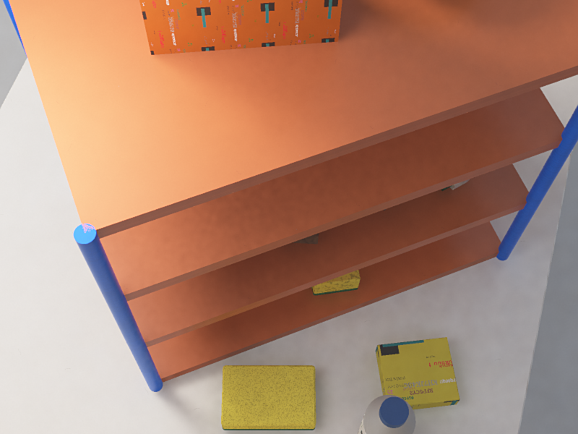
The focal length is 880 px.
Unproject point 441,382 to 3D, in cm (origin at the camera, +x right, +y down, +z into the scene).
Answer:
(18.0, 19.5, 104.0)

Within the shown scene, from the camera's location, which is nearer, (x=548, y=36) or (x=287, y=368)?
(x=548, y=36)

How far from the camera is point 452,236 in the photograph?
1132mm

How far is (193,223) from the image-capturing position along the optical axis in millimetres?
828

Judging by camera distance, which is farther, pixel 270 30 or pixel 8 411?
pixel 8 411

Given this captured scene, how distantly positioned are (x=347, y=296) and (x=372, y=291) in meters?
0.033

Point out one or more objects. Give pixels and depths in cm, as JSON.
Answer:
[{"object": "bottle", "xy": [388, 417], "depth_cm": 91.1}]

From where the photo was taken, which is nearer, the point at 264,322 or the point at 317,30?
the point at 317,30

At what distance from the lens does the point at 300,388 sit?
1.032 meters

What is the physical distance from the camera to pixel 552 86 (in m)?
1.255

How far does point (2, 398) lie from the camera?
41.37 inches

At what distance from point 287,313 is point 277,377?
8.5 centimetres

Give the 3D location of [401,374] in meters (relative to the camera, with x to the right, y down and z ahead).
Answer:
(0.133, 0.186, 1.043)

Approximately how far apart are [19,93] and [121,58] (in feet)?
1.820

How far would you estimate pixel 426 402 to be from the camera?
3.375 ft

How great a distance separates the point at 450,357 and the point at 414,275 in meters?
0.115

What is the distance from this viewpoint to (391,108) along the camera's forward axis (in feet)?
2.369

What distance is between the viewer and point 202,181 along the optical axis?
2.265 feet
